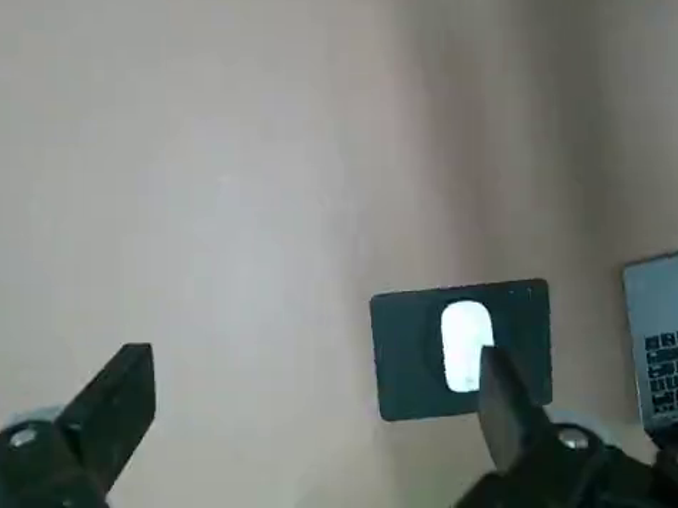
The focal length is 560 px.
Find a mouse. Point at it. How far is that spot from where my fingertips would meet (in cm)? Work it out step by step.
Where the fingertips would meet: at (321, 353), depth ≈ 15.6 cm
Mouse: at (467, 330), depth ≈ 64.0 cm
Ahead = object depth − fingertip depth = 64.0 − 15.6 = 48.4 cm
Right of the fingertips ≈ 14.3 cm
Down from the fingertips ≈ 13.1 cm
Straight-line distance = √(ahead² + right² + down²) = √(48.4² + 14.3² + 13.1²) = 52.1 cm
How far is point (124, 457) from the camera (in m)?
0.121
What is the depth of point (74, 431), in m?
0.105
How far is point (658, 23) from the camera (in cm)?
59.0
